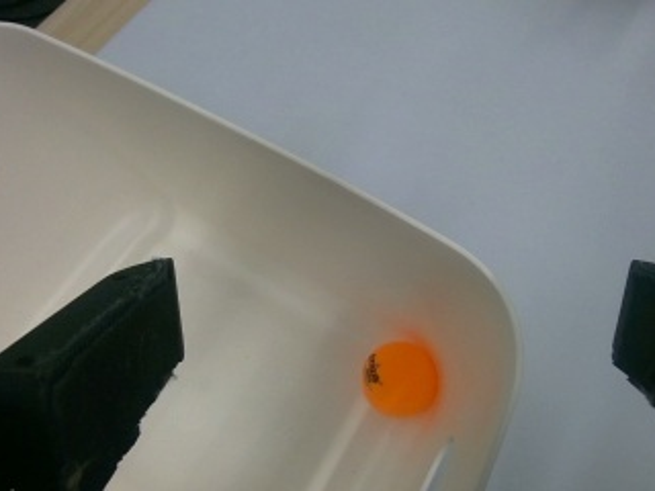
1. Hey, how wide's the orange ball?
0.043 m.
